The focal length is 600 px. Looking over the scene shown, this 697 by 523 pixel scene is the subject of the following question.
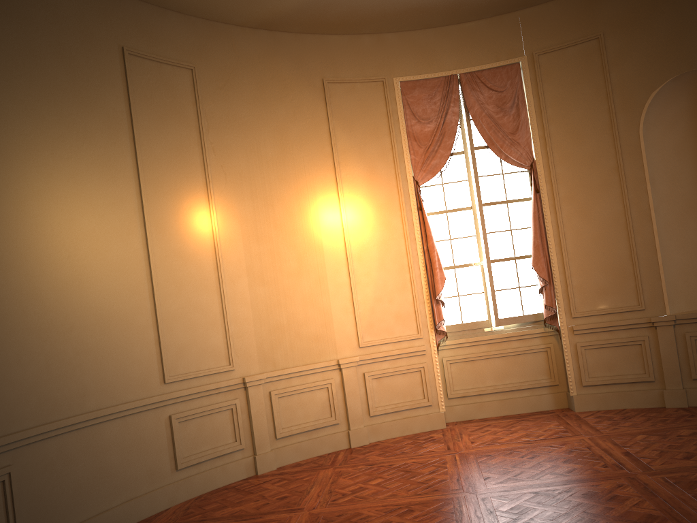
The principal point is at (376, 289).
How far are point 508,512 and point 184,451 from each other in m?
2.74

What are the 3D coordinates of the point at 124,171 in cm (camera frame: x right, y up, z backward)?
(-204, 95, -489)

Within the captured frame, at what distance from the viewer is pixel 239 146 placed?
5771 millimetres

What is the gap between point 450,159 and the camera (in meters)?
6.50

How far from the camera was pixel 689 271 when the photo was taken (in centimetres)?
606

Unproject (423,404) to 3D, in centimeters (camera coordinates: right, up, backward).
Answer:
(49, -120, -631)

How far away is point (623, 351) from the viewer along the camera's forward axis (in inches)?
240

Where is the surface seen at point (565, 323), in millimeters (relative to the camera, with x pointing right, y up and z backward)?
(1973, -358, -6282)

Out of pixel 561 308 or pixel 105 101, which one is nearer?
pixel 105 101

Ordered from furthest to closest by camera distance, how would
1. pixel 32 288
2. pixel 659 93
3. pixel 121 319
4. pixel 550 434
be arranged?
pixel 659 93, pixel 550 434, pixel 121 319, pixel 32 288

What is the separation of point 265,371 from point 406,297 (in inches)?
66.1

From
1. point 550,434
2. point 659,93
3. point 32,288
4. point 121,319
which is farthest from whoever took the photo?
point 659,93

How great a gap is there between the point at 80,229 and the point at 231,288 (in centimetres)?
145

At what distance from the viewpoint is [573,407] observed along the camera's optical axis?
6.29 meters

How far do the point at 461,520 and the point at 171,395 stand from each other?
2.59 meters

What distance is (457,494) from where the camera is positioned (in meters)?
4.15

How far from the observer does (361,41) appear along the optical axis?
644cm

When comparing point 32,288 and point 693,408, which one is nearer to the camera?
point 32,288

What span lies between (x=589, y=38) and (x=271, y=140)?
3.38 m

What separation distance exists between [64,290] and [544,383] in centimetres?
473

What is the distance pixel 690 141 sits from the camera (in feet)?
19.9

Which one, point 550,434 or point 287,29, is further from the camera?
point 287,29

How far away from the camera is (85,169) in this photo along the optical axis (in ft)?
15.0
